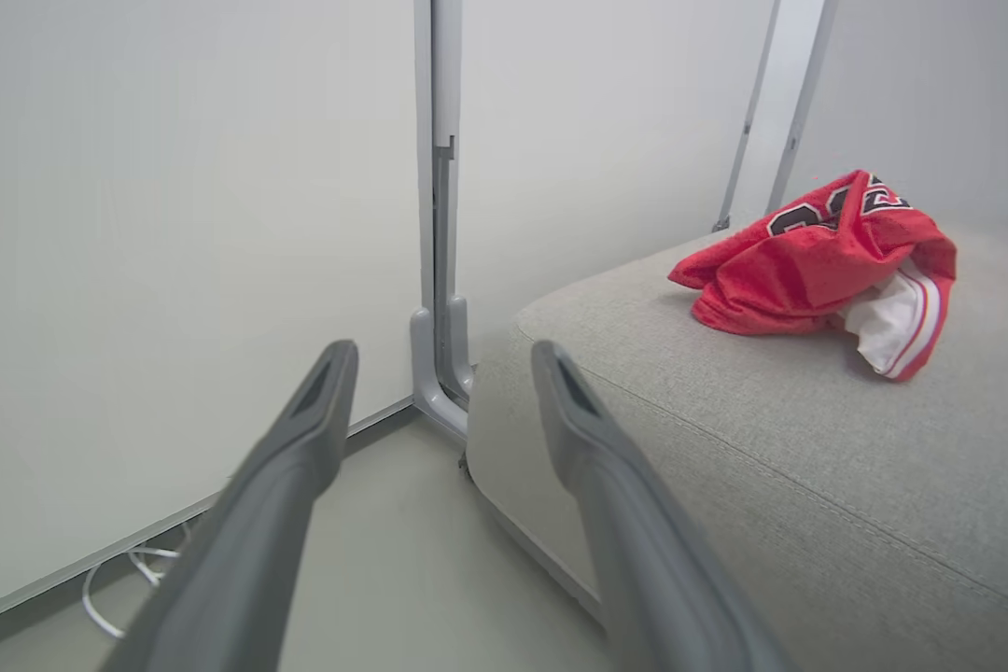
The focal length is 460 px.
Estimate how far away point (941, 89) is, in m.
0.897
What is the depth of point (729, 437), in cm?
33.2
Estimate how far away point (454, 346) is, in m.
0.812
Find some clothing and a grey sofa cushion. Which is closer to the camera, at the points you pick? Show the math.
Clothing: pixel (843, 262), depth ≈ 33.6 cm
Grey sofa cushion: pixel (863, 483), depth ≈ 28.0 cm
Depths: 28.0 < 33.6
Closer: grey sofa cushion
